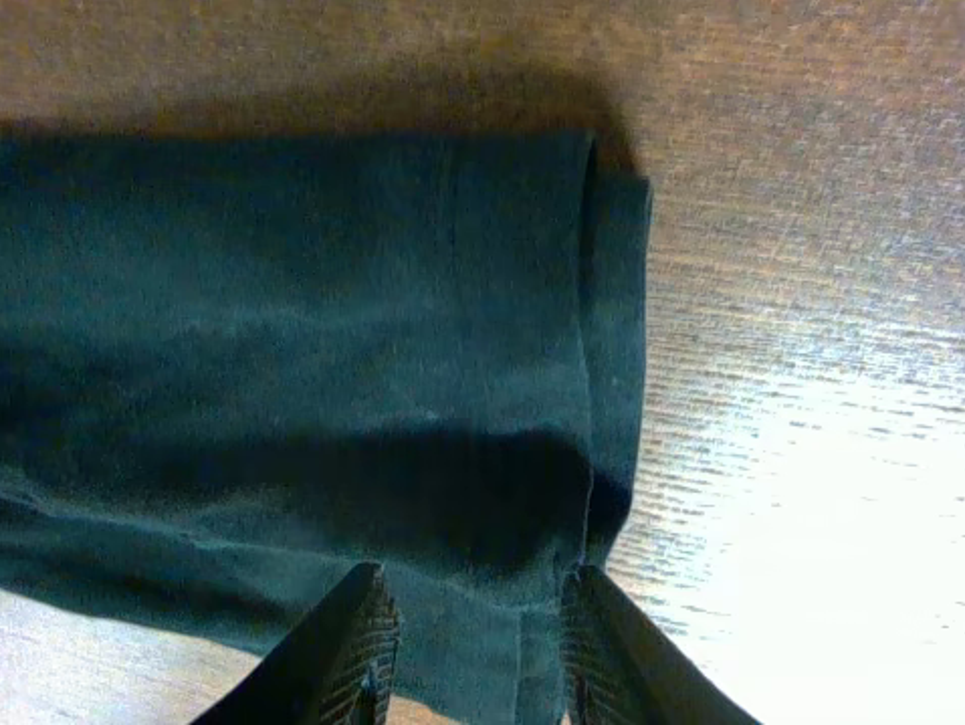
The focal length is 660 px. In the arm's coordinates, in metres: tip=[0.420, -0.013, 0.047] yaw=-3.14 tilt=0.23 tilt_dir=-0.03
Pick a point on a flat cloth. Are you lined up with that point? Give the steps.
Flat cloth: at (198, 340)
Where the gripper would land: (526, 440)
Gap right in the image ~ -0.073 m
Gap up in the image ~ 0.015 m
Image right, in the arm's axes = (cos(yaw), sin(yaw)) = (cos(-3.14), sin(-3.14)) = (-1.000, -0.002)
Image up, in the arm's axes = (-sin(yaw), cos(yaw)) = (0.002, -1.000)
Move = gap right * image right + gap up * image up = -0.073 * (-1.000, -0.002) + 0.015 * (0.002, -1.000) = (0.073, -0.015) m
New position = tip + move = (0.420, -0.013) + (0.073, -0.015) = (0.493, -0.028) m
Length of the move = sqrt(0.073**2 + (-0.015)**2) = 0.075 m
Lined up (within 0.02 m)? 0.075 >= 0.02, so no
